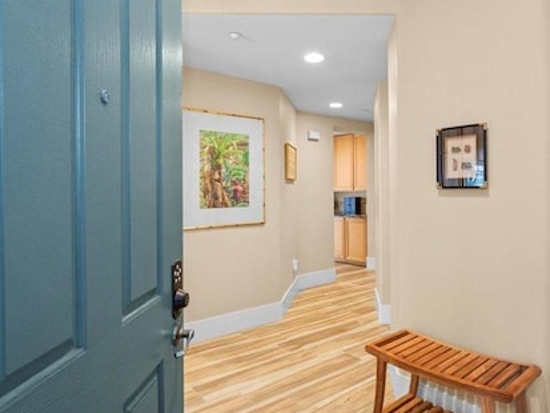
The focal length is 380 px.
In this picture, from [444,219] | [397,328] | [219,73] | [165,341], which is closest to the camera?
[165,341]

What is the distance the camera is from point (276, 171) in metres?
4.05

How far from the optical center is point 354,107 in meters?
4.63

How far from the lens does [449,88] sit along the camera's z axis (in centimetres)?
186

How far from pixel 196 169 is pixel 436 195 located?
2.14m

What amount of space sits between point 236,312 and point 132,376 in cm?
289

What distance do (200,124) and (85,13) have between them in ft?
9.08

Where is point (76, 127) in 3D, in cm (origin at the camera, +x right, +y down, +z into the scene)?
(-33, -14, 70)

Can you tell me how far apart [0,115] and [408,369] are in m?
1.74

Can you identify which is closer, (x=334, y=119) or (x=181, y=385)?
(x=181, y=385)

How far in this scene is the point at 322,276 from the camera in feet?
17.2

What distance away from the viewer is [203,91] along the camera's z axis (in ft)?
11.3

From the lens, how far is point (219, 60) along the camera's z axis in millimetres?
3151

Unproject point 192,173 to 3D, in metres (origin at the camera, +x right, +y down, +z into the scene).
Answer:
(-0.68, -0.29, 3.43)

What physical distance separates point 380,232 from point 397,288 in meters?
1.37

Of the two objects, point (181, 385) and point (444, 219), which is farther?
point (444, 219)

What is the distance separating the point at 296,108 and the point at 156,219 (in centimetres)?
405

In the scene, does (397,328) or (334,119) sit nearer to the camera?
(397,328)

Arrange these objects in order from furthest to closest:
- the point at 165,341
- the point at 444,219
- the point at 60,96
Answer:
1. the point at 444,219
2. the point at 165,341
3. the point at 60,96

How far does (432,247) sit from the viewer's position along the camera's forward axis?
2.00m

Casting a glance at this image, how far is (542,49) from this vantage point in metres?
1.48

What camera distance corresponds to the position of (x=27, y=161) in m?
0.60

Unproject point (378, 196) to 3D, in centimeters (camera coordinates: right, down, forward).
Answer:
(104, -10, 369)
